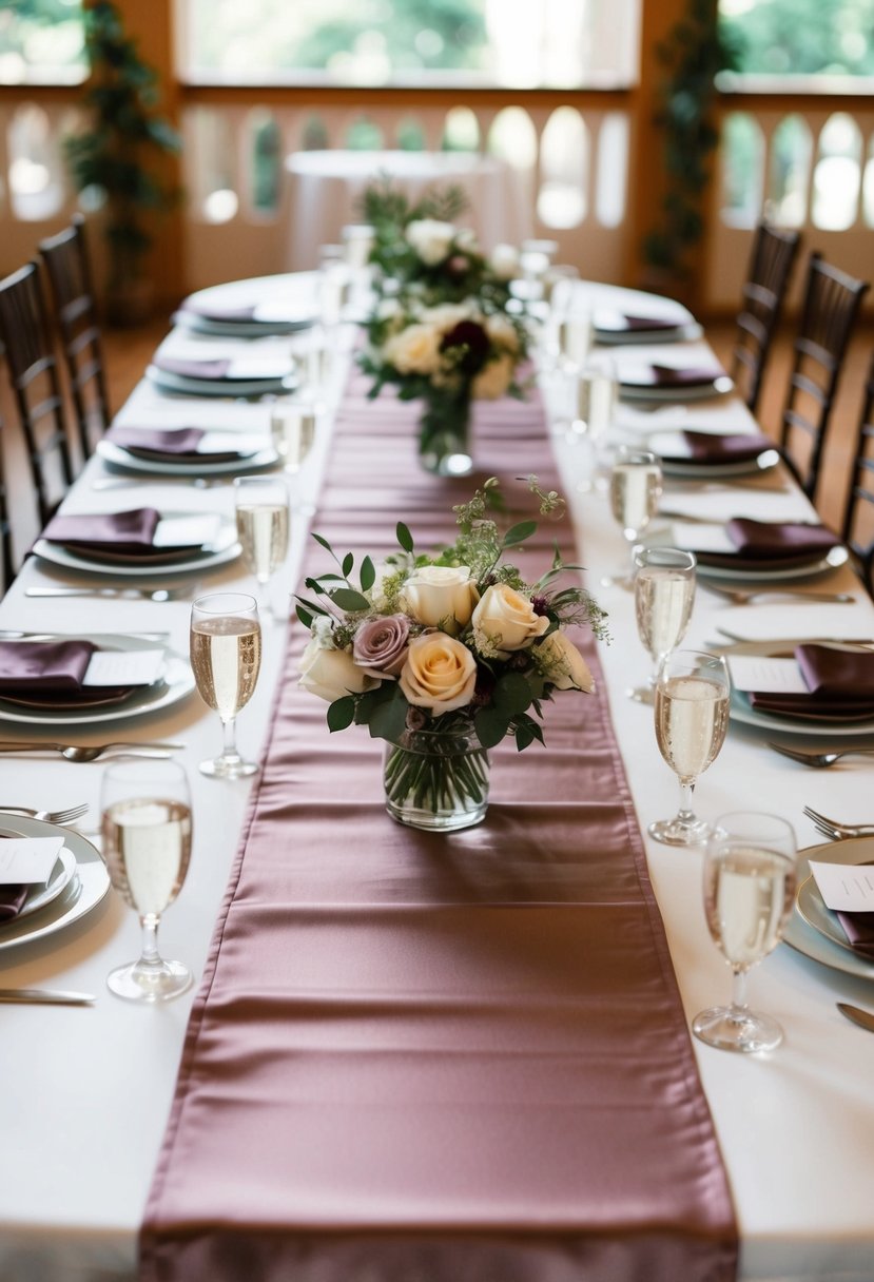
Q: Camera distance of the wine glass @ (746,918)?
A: 1.73 metres
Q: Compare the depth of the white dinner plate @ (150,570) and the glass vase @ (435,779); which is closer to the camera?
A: the glass vase
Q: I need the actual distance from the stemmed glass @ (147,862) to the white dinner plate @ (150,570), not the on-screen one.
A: 0.99 metres
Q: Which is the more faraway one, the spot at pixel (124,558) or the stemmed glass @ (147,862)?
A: the spot at pixel (124,558)
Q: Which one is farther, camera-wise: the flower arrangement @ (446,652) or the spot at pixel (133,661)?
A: the spot at pixel (133,661)
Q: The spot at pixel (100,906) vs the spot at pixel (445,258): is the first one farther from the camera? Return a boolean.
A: false
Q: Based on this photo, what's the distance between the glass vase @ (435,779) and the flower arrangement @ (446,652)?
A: 0.17 metres
